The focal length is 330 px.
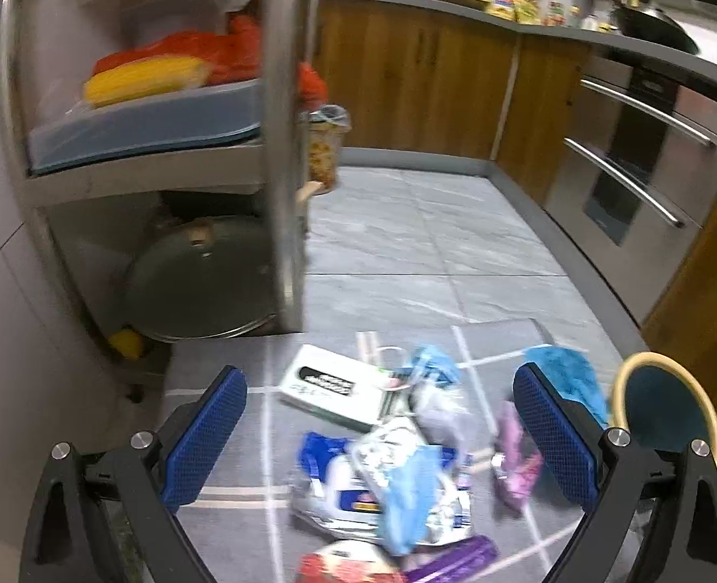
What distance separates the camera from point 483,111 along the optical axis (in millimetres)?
1263

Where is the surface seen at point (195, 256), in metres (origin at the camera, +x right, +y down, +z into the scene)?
(-0.278, -0.056, 0.517)

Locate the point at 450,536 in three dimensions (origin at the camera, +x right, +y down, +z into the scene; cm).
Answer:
(7.8, 22.1, 23.0)

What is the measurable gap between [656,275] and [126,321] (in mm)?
1091

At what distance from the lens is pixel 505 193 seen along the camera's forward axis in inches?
53.00

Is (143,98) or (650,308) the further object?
(650,308)

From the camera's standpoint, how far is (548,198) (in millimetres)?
1031

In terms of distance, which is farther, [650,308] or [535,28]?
[535,28]

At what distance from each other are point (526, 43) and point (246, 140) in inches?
54.44

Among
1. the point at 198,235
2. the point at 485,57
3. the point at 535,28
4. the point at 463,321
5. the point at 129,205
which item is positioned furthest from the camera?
the point at 485,57

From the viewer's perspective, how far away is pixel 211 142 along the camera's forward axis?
0.823 feet

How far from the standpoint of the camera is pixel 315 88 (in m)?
0.41

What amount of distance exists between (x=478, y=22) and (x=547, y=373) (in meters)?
1.39

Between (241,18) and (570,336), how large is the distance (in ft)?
3.26

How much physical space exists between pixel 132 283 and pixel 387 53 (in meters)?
1.21

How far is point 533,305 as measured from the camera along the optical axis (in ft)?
2.75

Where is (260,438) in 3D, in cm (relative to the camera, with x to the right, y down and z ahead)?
(-10.2, 15.2, 31.1)

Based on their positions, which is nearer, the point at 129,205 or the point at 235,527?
the point at 235,527

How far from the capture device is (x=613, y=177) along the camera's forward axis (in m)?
0.70

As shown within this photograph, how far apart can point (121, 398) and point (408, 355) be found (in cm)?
56.7

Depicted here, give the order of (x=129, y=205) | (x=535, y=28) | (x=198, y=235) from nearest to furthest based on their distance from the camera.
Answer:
(x=198, y=235) → (x=129, y=205) → (x=535, y=28)

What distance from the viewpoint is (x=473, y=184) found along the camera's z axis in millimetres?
1429

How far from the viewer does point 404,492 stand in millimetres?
212
